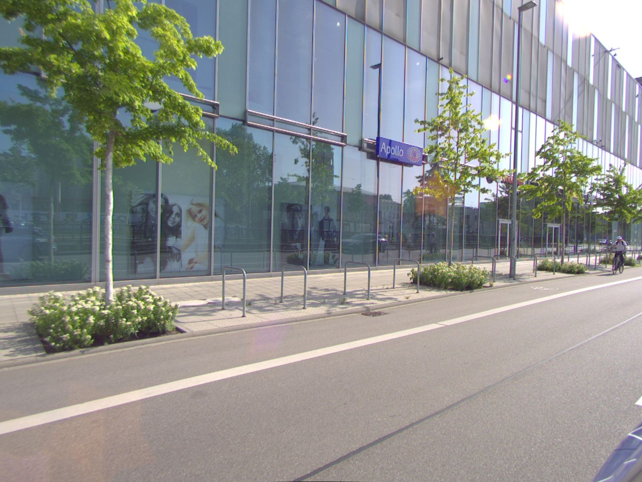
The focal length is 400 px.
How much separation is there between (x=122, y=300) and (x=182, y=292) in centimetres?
269

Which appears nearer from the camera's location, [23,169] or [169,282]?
[23,169]

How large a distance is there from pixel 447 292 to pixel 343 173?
19.0ft

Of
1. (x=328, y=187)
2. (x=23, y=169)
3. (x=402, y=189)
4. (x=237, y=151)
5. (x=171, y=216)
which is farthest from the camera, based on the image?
(x=328, y=187)

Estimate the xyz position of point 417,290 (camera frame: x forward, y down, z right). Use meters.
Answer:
(11.22, 1.33, 2.71)

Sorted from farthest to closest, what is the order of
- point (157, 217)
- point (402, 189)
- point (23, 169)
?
point (402, 189), point (157, 217), point (23, 169)

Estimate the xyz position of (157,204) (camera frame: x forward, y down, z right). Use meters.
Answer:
(10.20, -0.91, -4.21)

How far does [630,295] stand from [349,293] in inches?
298

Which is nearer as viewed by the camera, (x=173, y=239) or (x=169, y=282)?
(x=169, y=282)

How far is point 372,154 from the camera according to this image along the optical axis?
51.5 ft

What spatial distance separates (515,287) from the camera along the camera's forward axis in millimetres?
12328

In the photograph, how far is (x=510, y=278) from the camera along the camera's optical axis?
1484cm

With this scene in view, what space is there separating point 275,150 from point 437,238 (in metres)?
15.2

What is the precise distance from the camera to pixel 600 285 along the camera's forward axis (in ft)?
42.8

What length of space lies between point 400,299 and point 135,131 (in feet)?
21.9

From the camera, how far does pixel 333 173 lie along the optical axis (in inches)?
734

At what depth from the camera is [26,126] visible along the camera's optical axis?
1066cm

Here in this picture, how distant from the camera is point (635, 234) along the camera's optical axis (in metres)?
41.6

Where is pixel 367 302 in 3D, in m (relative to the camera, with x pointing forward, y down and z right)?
(9.23, 1.36, 1.08)

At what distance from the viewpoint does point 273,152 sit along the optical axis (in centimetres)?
1239

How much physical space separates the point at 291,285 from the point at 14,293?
20.6ft

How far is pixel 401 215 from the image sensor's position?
656 inches

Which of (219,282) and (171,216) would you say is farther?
(171,216)
